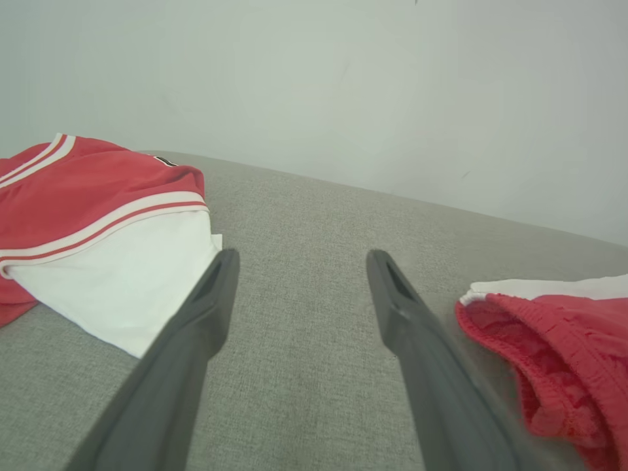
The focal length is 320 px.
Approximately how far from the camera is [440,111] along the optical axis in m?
0.581

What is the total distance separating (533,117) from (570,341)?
1.752 ft

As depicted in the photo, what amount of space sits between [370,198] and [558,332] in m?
0.266

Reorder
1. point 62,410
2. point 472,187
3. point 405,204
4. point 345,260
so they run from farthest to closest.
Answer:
point 472,187
point 405,204
point 345,260
point 62,410

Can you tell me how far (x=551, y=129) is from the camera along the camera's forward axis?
0.581m

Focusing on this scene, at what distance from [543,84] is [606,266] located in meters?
0.339

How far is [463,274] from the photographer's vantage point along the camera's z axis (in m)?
0.301

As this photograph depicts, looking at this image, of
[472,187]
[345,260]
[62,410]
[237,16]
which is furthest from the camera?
[472,187]

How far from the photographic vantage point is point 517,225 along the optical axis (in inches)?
17.02

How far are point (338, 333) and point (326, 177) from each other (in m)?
0.478

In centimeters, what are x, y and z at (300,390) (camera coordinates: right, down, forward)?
(-0.8, 9.4, 18.5)

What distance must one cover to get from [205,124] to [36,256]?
0.480 m

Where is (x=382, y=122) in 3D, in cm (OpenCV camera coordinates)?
(12.6, -20.7, 59.8)

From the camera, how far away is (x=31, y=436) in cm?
14.1

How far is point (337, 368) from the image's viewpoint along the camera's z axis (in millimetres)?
199

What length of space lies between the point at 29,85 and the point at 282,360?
0.804 m

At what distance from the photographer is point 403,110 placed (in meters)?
0.585

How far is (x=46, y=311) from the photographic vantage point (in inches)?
7.78

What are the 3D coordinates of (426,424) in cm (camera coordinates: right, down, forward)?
(2.5, 4.1, 6.8)

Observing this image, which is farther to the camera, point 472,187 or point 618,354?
point 472,187

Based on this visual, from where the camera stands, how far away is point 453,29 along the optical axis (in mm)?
519

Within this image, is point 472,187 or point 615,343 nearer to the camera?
point 615,343

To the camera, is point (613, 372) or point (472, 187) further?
point (472, 187)
